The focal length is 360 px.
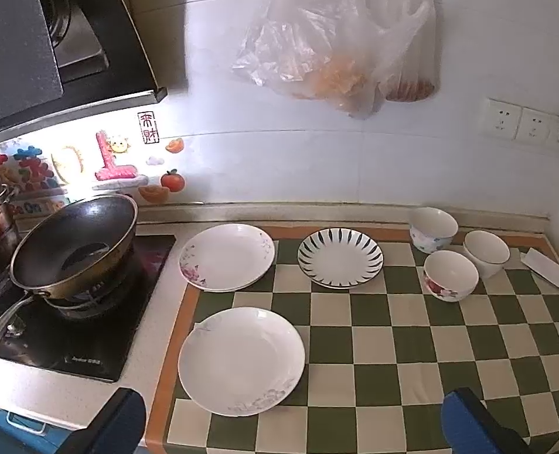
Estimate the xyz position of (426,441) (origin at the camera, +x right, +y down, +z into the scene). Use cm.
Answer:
(22.1, 31.5, 43.5)

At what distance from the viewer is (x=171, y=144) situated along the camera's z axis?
795mm

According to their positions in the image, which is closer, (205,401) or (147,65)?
(205,401)

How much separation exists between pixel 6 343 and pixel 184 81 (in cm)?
70.1

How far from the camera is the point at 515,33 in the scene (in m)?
0.541

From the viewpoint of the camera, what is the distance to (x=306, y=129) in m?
0.751

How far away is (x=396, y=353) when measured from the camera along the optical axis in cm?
56.8

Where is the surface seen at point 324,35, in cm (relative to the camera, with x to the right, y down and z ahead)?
(6.6, -30.2, 50.2)

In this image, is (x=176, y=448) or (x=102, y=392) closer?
(x=176, y=448)

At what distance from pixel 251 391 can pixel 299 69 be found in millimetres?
519

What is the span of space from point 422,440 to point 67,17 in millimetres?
930

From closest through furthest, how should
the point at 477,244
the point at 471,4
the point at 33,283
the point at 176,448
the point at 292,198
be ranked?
1. the point at 176,448
2. the point at 471,4
3. the point at 33,283
4. the point at 477,244
5. the point at 292,198

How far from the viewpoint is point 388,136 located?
0.739 metres

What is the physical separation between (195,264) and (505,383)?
0.673 metres

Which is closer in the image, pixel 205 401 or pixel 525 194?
pixel 205 401

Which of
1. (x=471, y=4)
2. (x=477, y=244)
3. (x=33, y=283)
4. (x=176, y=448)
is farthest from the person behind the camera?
(x=477, y=244)

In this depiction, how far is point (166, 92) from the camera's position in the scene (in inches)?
26.37

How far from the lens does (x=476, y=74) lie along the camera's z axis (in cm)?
61.7

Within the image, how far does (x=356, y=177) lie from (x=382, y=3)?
40.4cm

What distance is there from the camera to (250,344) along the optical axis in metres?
0.606

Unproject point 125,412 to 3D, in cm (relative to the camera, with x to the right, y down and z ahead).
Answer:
(-4.7, 5.3, 8.9)

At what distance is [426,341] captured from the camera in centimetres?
58.3

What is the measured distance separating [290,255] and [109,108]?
49.7cm
